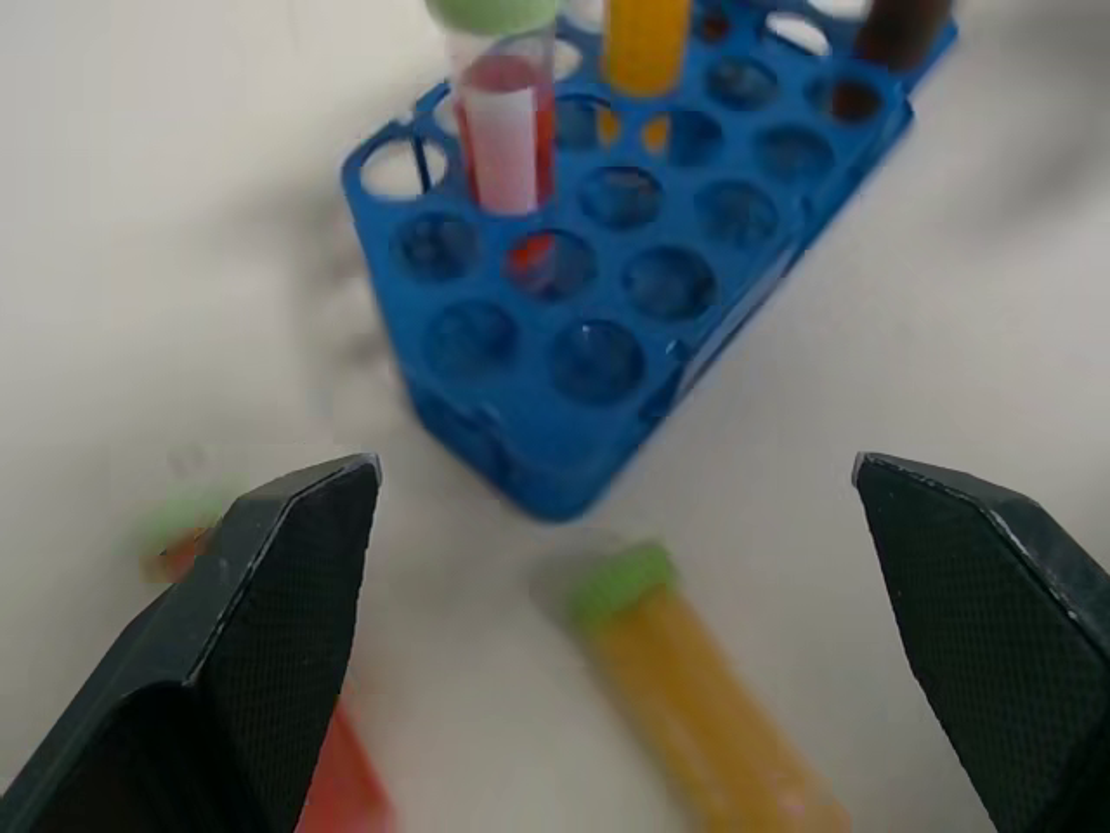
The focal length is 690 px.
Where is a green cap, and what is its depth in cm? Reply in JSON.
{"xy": [637, 571], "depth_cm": 18.5}
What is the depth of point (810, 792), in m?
0.173
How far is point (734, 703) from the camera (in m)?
0.174
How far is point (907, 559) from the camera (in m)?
0.087
